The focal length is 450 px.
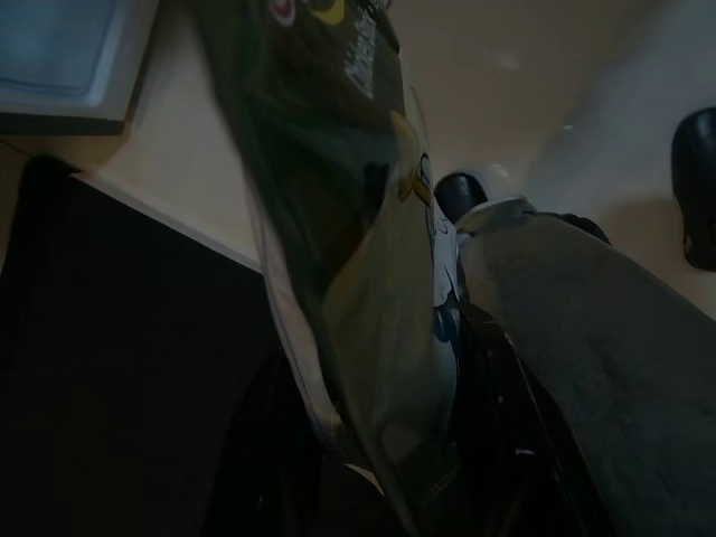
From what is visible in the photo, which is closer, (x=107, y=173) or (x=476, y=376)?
(x=476, y=376)

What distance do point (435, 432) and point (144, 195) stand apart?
645 millimetres

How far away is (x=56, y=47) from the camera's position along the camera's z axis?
1.460 feet

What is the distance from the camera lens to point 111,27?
483 millimetres

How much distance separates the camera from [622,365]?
0.106 m

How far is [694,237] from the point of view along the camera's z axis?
21.60 inches

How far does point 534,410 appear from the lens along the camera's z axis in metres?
0.072

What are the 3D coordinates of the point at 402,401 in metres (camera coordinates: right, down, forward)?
(0.007, 0.022, 0.076)

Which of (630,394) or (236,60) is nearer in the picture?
(236,60)

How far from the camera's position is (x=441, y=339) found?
85mm

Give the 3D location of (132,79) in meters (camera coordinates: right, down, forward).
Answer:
(-0.281, -0.236, 0.553)

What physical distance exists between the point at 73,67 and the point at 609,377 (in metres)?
0.565

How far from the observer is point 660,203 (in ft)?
1.819

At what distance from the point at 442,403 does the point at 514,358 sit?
15 mm

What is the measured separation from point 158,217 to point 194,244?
65 mm

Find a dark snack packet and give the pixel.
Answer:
[335,223]

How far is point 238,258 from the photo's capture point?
62.0 cm

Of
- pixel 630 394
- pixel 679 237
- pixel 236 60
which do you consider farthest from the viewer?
pixel 679 237
